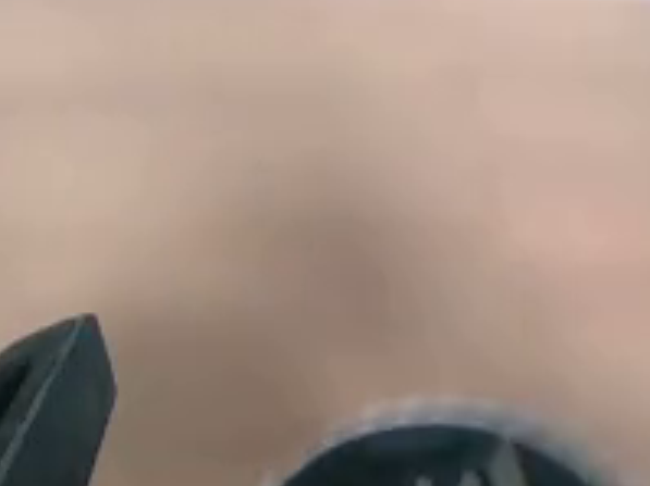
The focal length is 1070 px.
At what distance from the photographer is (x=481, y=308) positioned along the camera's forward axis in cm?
58.5

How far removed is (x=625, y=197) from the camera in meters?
0.609

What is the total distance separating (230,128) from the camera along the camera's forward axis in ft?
2.178

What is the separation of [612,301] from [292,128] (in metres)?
0.233

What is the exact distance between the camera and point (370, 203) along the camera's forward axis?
655mm

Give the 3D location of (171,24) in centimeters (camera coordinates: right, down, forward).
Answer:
(-9.2, -13.4, 69.6)

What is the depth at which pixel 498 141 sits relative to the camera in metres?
0.670

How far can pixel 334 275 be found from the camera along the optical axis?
0.616 meters

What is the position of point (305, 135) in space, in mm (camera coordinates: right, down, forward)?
(-9, -65, 673)

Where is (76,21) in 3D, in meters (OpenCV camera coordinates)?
(-0.148, -0.133, 0.686)

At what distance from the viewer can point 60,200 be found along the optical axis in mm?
608

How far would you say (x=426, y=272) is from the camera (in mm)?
623

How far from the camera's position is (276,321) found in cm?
59.0
